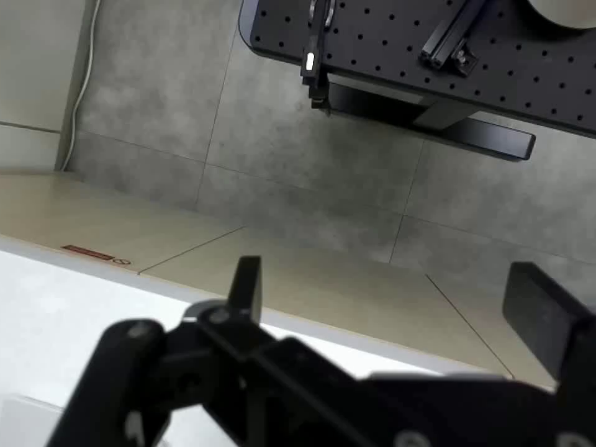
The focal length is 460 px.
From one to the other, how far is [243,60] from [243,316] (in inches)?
52.09

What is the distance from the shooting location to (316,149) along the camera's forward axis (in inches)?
52.51

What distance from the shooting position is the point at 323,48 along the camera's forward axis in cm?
55.8

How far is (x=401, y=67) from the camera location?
55.8 cm

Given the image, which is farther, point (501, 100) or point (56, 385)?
point (501, 100)

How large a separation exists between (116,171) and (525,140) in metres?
1.19

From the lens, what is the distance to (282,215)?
1357 millimetres

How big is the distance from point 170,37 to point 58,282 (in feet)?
3.47

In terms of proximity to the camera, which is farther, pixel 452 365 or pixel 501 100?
pixel 501 100

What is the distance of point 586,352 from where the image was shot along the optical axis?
9.5 cm

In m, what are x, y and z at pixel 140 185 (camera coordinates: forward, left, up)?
(1.394, 0.480, 0.117)

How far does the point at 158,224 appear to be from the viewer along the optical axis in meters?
0.94

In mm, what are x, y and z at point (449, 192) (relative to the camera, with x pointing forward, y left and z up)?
(1314, -439, 91)

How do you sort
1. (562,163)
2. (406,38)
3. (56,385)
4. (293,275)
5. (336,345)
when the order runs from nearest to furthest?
(336,345), (56,385), (406,38), (293,275), (562,163)

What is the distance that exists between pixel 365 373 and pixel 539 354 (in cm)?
34.8

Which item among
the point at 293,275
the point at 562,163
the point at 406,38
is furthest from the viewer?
the point at 562,163

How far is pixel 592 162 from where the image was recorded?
1.28m

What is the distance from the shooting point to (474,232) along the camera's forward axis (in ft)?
4.32

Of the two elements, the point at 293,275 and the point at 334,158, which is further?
the point at 334,158

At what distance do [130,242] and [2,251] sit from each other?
0.722 ft

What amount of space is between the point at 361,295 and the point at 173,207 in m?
0.73

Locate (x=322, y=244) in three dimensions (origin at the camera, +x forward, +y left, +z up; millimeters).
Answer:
(1350, -73, -64)

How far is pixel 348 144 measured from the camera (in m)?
1.32
